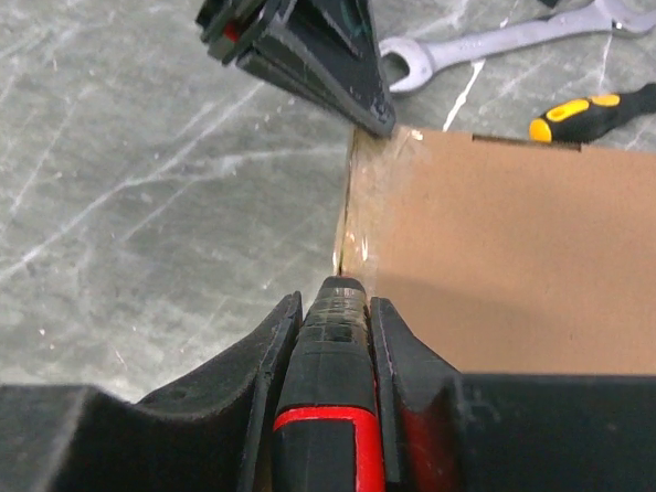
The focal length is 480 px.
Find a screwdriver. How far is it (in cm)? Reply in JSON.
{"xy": [575, 123], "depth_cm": 30.0}
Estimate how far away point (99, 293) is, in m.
0.287
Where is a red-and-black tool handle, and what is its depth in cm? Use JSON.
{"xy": [328, 473], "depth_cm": 7.0}
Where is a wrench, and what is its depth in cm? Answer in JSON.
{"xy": [605, 15], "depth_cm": 34.8}
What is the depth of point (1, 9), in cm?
33.2
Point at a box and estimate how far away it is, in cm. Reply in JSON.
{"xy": [520, 239], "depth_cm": 24.3}
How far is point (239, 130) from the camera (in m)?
0.317
